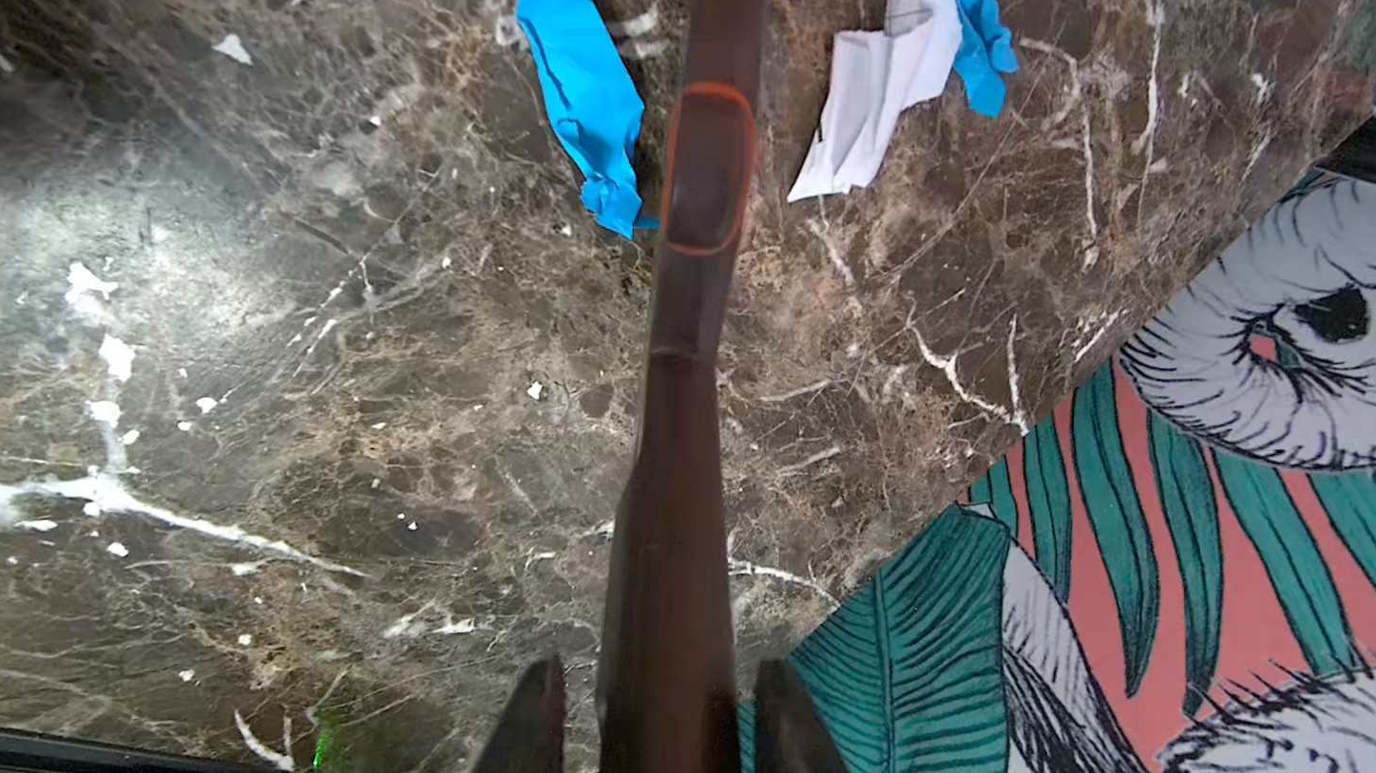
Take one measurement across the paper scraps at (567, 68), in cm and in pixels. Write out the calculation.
Actual span ≈ 2.7 cm
Edge pixels: (538, 77), (617, 54)
Span in pixels = √((617 - 538)² + (77 - 54)²) = 82 px
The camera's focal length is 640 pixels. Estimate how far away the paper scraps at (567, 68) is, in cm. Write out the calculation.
Depth = focal length · actual span / span in pixels = 640 · 2.7 / 82 = 21.1 cm
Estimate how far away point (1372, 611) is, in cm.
36.3
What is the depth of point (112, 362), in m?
0.202
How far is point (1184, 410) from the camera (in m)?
0.466
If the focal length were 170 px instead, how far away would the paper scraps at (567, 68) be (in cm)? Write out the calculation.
Depth = focal length · actual span / span in pixels = 170 · 2.7 / 82 = 5.6 cm
